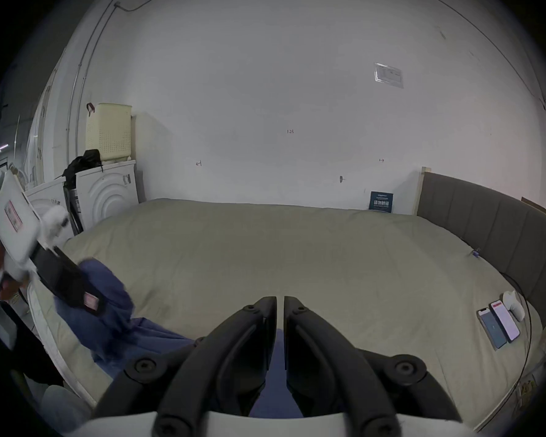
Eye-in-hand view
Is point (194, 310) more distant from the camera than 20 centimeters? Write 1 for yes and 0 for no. 1
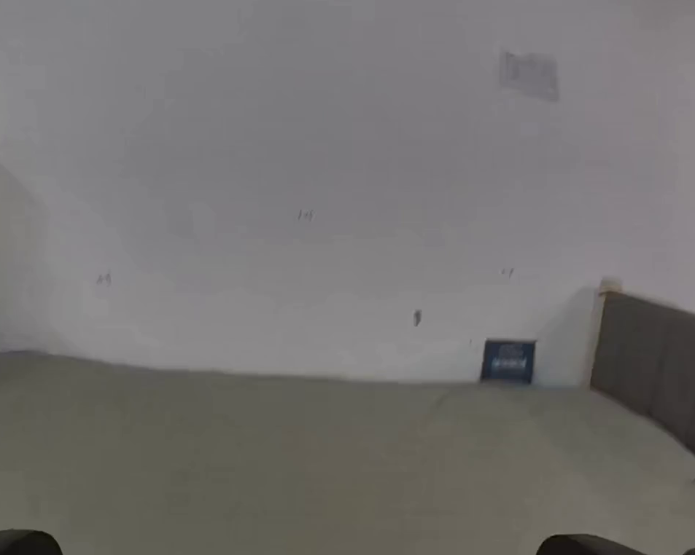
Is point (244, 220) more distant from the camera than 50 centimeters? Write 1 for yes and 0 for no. 1
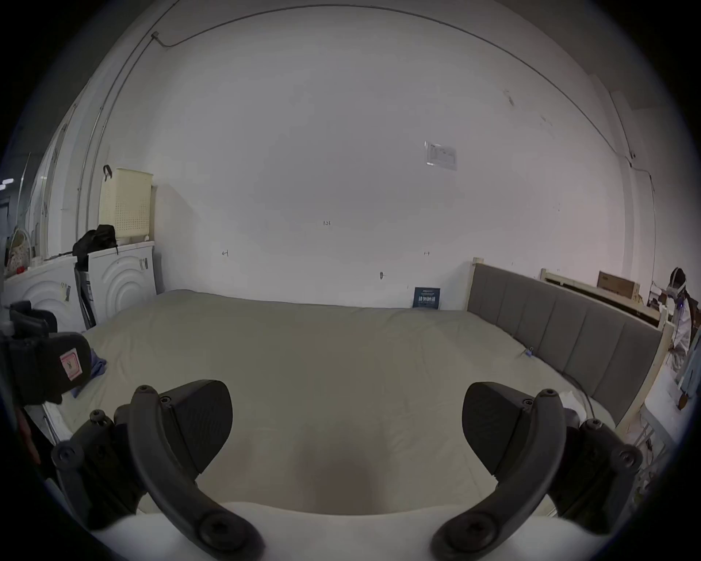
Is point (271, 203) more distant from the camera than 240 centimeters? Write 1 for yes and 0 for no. 0
